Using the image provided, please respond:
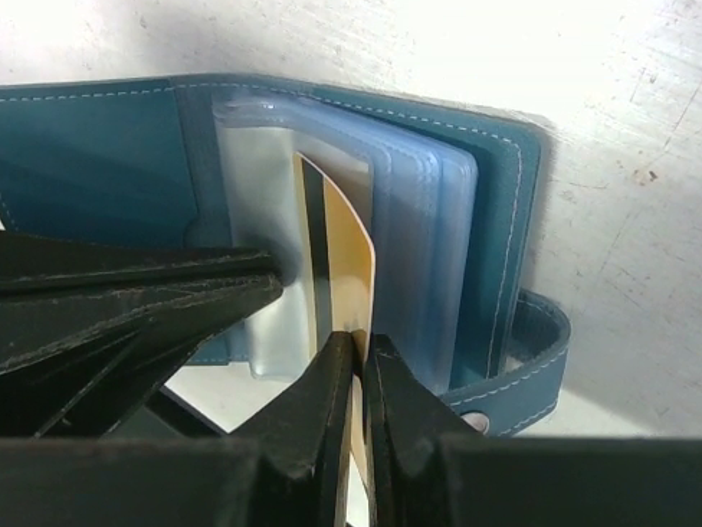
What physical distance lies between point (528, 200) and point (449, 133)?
0.02 metres

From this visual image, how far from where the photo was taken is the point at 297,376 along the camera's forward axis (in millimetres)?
201

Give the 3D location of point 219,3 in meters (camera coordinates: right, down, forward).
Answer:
(-0.034, -0.066, 0.146)

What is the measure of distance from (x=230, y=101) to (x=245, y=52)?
0.044 ft

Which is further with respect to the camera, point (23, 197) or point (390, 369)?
point (23, 197)

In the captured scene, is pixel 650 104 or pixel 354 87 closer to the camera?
pixel 650 104

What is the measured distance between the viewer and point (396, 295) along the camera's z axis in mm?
145

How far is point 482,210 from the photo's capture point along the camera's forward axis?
5.01 inches

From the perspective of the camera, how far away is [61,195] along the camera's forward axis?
0.16 metres

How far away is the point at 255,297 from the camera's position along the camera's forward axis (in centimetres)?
16.5

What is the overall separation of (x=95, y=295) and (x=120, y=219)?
1.43 inches

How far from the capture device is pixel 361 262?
12.6 cm

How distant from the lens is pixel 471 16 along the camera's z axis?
11.2cm

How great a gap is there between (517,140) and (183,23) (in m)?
0.10

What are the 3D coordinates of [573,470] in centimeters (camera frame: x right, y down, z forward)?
(1.3, 1.2, 3.2)

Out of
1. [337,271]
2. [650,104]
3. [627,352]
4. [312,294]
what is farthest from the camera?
[312,294]

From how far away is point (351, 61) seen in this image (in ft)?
0.43

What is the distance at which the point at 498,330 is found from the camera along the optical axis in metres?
0.14

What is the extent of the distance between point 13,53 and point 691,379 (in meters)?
0.24

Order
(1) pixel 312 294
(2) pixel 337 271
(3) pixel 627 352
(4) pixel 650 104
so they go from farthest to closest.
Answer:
1. (1) pixel 312 294
2. (2) pixel 337 271
3. (3) pixel 627 352
4. (4) pixel 650 104

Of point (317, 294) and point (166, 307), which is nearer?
point (166, 307)

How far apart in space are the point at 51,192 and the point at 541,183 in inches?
5.10

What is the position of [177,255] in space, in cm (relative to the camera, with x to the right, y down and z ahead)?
(-4.6, -0.2, 15.4)
